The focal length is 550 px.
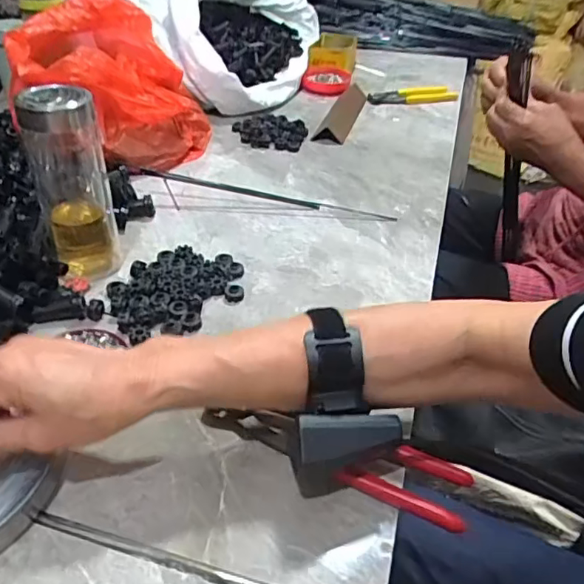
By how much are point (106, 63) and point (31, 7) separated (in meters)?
0.287

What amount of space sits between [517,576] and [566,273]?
497 mm

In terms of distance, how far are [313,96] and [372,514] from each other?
30.28 inches

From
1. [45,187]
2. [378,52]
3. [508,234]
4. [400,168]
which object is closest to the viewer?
[45,187]

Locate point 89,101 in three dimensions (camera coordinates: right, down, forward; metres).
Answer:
(-0.177, -0.166, 0.481)

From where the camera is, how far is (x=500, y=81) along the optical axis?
765 mm

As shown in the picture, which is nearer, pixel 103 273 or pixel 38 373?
pixel 38 373

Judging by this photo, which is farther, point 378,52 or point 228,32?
point 378,52

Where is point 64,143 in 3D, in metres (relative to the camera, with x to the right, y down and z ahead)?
(-0.195, -0.127, 0.473)

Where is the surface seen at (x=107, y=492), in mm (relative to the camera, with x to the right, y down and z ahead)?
(-125, 136, 374)

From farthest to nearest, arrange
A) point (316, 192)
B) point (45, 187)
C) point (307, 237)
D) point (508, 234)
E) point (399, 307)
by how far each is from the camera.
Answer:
point (508, 234) > point (316, 192) > point (307, 237) > point (45, 187) > point (399, 307)

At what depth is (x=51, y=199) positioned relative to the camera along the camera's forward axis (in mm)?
532

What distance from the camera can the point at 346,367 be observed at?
35.0 cm

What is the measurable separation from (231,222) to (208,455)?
0.318 meters

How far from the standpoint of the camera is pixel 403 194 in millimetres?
699

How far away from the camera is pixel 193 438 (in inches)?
16.35

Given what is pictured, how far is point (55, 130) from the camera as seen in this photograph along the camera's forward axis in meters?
0.462

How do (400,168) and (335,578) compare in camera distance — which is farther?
(400,168)

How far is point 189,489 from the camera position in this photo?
0.378 metres

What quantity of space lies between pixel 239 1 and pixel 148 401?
0.912 meters

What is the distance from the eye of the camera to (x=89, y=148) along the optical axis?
19.80 inches

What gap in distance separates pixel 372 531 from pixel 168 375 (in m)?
0.166

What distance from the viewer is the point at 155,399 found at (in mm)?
331
